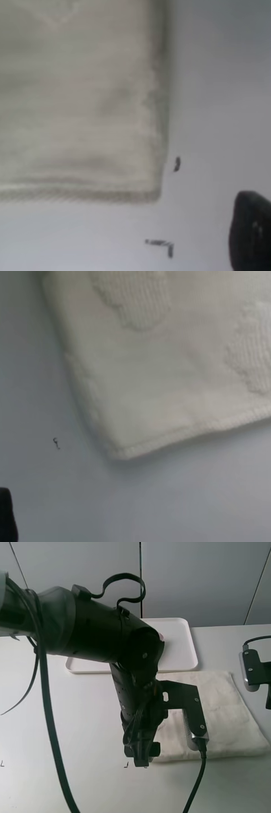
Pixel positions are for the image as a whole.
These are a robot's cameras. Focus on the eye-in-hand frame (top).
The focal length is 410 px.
In this camera frame, is the towel seen at (x=36, y=82) above or below where the gripper is pointing, i.e. should it move up or down? Tell me briefly. Answer: Up, in the image.
To center the gripper on the towel seen at (x=36, y=82), go left or right? Tell me briefly. Answer: Hmm, left.
Is the towel seen at (x=36, y=82) beyond where the jaws end up after a 2.1 centimeters advance along their pointing direction? Answer: yes
